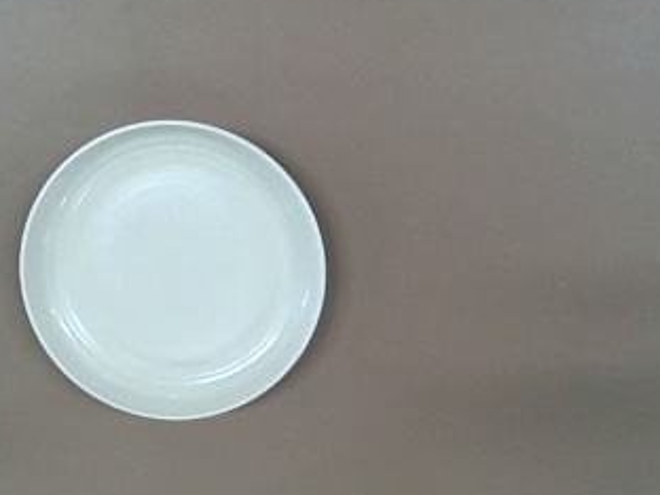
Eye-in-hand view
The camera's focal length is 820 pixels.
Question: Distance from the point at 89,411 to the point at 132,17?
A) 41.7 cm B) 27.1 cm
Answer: B

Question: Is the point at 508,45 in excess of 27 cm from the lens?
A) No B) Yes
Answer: B

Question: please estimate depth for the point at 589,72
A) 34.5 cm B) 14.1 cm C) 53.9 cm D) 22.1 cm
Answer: C

